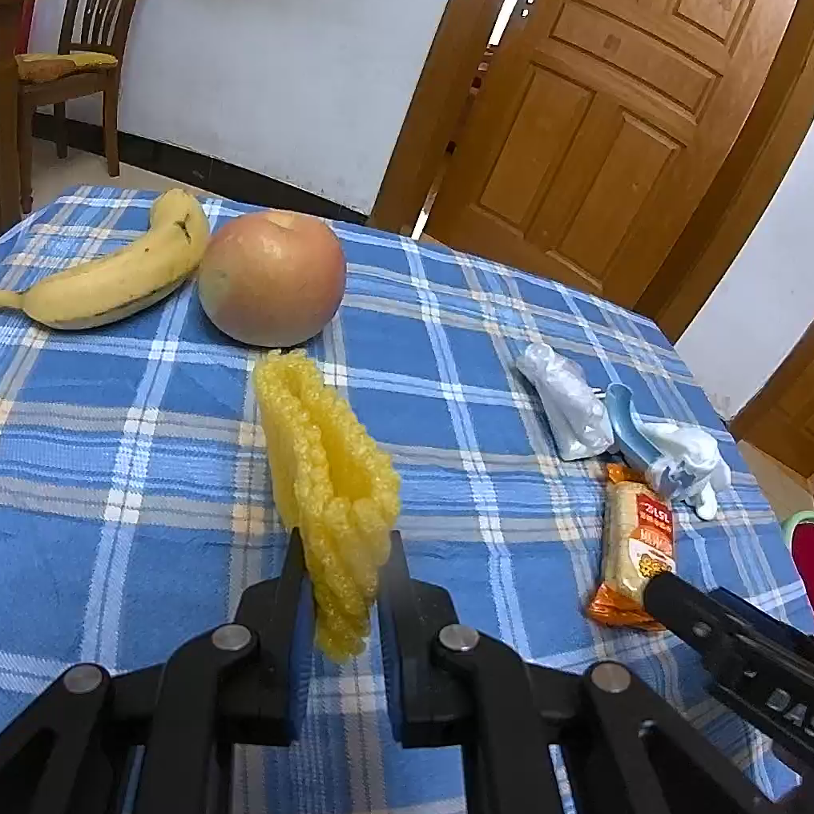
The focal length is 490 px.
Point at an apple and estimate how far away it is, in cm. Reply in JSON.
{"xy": [272, 278], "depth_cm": 20.2}
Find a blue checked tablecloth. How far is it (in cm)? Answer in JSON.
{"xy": [78, 496], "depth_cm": 15.9}
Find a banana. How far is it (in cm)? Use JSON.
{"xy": [110, 276], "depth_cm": 20.1}
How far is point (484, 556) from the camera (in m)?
0.194
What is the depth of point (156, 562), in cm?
15.3
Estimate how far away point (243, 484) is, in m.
0.185
